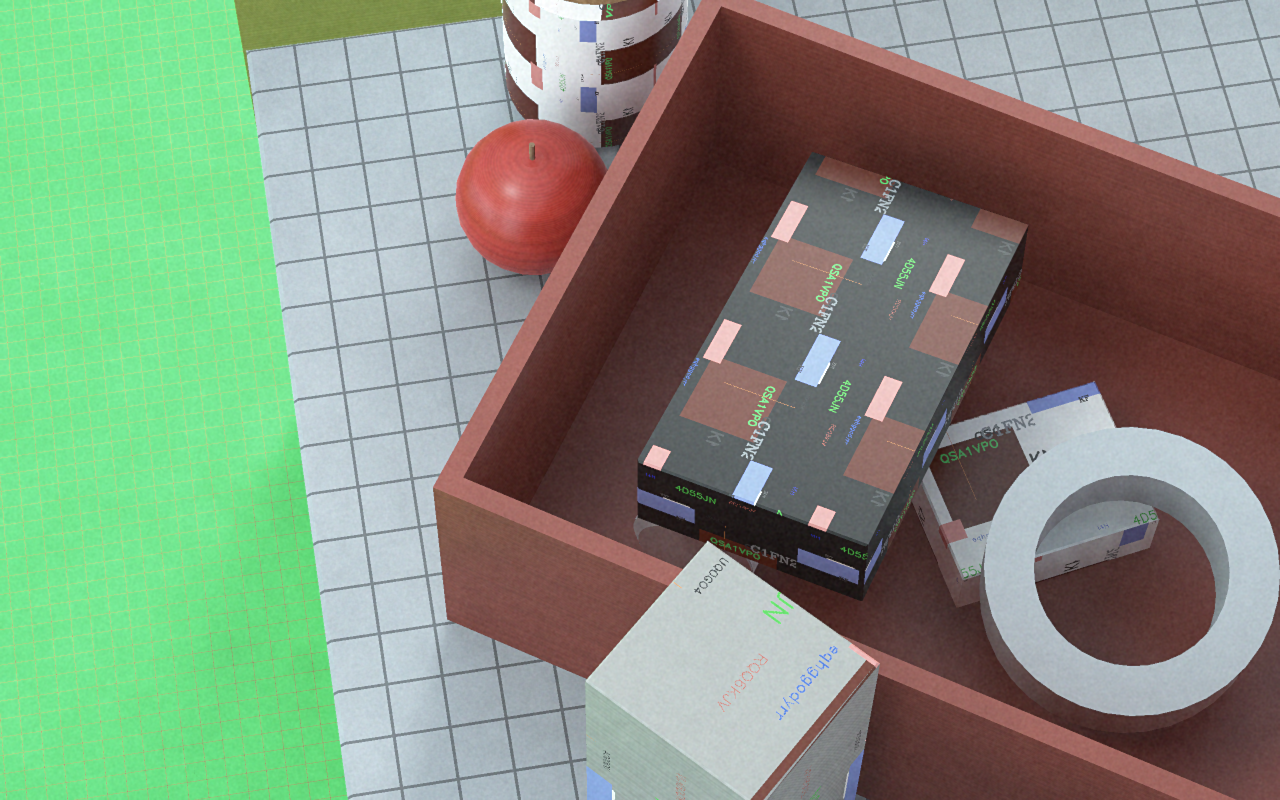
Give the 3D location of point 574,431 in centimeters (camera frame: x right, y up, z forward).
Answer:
(-2.8, -1.3, 134.7)

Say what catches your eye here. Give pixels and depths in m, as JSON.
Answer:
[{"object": "box", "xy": [832, 375], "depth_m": 1.243}]

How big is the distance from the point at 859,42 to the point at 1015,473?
0.19 m

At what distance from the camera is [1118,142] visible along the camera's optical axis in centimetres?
128.1

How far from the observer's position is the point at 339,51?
1444mm

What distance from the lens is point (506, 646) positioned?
4.272ft

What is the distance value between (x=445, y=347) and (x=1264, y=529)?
36.3 centimetres

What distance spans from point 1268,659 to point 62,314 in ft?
4.10

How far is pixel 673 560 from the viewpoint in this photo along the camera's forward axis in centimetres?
129.8

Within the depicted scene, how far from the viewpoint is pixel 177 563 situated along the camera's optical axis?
7.332 ft

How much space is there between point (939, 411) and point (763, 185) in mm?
204

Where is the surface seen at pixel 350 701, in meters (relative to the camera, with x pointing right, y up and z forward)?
(-0.118, -0.123, 1.290)

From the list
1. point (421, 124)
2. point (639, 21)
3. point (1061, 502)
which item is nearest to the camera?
point (1061, 502)

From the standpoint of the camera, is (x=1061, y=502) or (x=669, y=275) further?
(x=669, y=275)

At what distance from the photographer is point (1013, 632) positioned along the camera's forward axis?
4.041 feet

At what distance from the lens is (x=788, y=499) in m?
1.21

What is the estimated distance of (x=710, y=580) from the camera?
1.10m

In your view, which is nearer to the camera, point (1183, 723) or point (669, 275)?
point (1183, 723)
